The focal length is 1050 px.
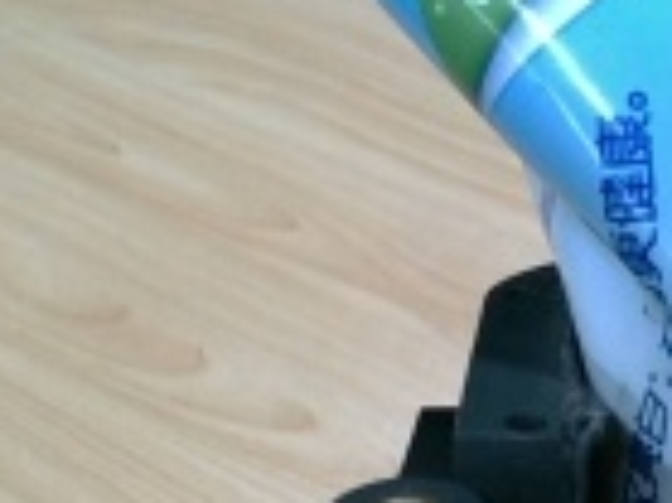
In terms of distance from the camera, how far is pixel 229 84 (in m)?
0.473

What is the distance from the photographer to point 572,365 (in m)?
0.085

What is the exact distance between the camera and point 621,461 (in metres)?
0.079

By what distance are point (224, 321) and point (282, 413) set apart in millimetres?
49

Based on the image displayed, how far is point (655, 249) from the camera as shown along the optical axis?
7.0cm

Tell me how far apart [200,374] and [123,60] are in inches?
7.80

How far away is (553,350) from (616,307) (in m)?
0.011

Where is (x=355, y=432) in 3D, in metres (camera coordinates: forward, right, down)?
(0.325, 0.007, 0.055)

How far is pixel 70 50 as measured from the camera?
0.523 meters

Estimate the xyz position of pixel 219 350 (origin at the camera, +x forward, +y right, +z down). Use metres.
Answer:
(0.365, -0.036, 0.033)

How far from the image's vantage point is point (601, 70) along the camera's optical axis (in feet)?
0.224

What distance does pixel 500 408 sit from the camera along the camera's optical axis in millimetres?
79

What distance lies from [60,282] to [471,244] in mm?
149

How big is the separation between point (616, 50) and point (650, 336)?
2.1 cm

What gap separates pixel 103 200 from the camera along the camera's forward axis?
439 mm

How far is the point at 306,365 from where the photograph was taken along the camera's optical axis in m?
0.350

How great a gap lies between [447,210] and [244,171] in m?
0.087

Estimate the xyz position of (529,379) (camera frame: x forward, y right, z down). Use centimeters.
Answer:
(8.2, 1.5, 1.0)
